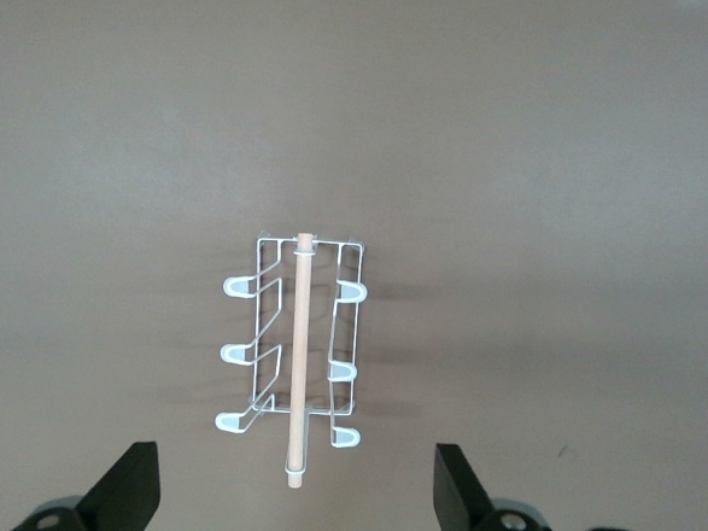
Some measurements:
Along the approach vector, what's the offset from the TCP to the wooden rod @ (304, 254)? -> Around 26.9 centimetres.
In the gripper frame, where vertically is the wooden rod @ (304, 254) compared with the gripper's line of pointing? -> Up 7.6 centimetres.
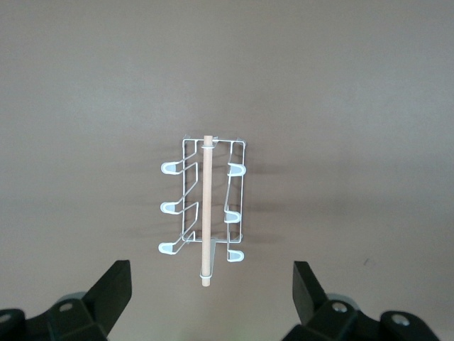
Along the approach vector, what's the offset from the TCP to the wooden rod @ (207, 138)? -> Around 26.6 centimetres.
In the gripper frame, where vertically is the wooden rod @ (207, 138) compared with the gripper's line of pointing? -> Up 9.2 centimetres.
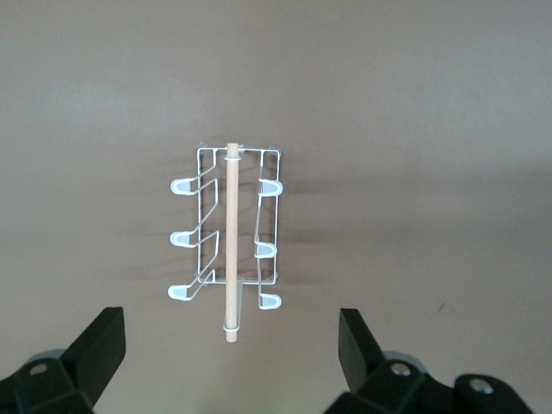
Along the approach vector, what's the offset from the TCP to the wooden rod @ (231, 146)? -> Around 26.8 centimetres.
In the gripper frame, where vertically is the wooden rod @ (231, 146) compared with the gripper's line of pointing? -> Up 9.2 centimetres.
